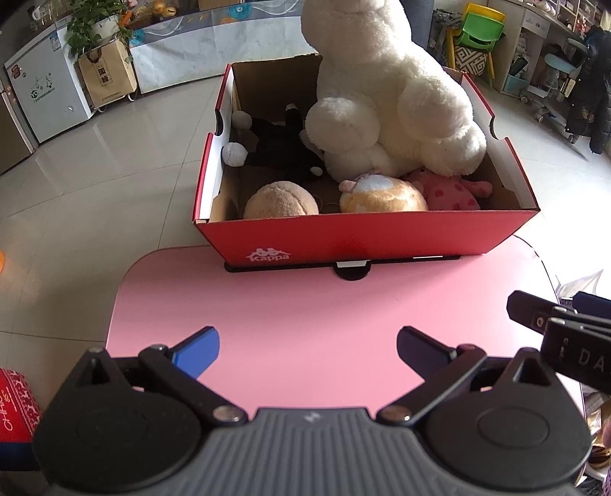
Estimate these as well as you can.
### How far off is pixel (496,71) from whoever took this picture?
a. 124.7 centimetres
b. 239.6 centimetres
a

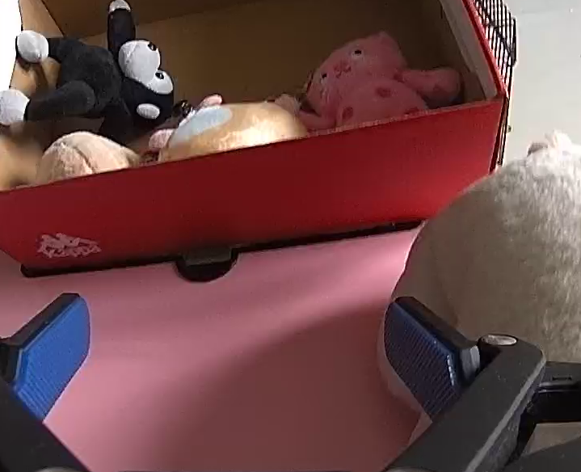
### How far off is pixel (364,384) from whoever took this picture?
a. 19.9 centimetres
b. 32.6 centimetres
b

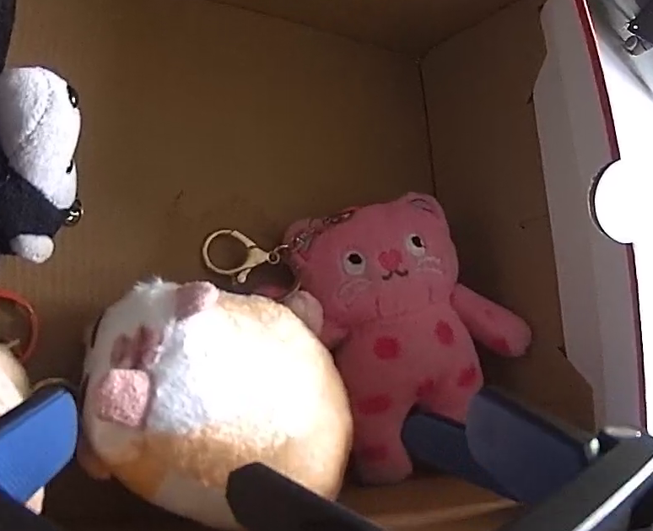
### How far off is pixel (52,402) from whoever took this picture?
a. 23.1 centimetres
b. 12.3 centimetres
b

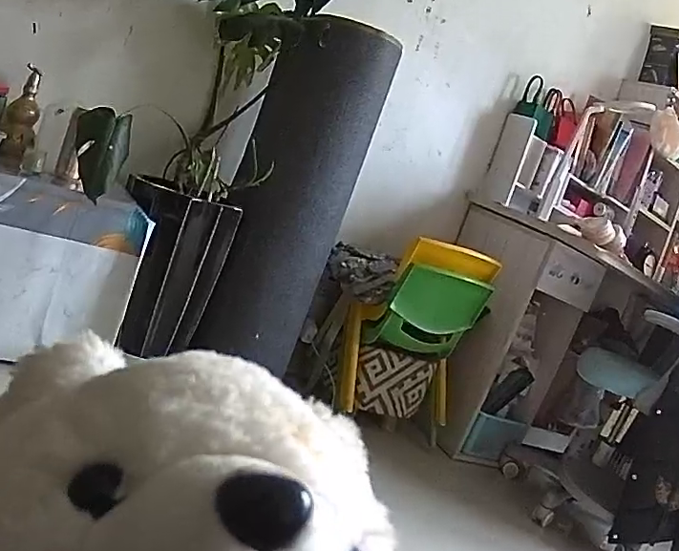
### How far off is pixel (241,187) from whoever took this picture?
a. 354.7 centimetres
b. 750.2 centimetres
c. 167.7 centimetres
c

